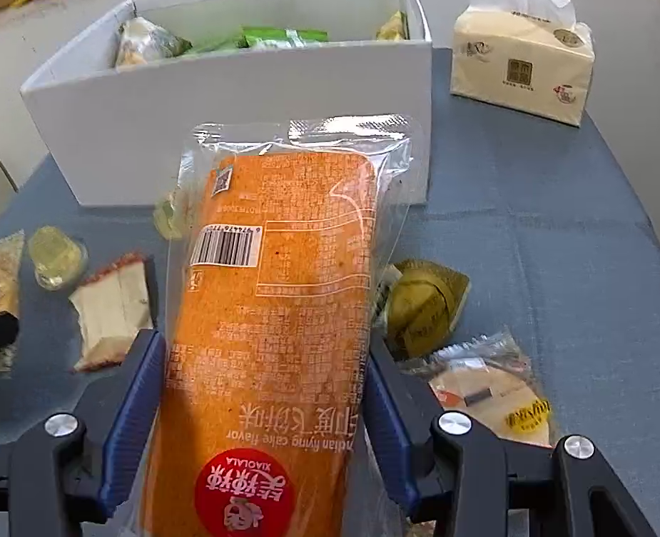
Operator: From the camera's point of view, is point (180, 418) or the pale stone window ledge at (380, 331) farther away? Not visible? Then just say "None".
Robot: None
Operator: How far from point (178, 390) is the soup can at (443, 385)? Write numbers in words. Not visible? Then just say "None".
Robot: None
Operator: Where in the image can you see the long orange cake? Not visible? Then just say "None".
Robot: (270, 348)
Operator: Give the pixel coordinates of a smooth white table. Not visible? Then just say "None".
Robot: None
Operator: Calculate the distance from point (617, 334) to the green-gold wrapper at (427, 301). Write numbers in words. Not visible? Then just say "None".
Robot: Thirteen centimetres
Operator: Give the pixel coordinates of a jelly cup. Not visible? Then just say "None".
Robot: (57, 256)
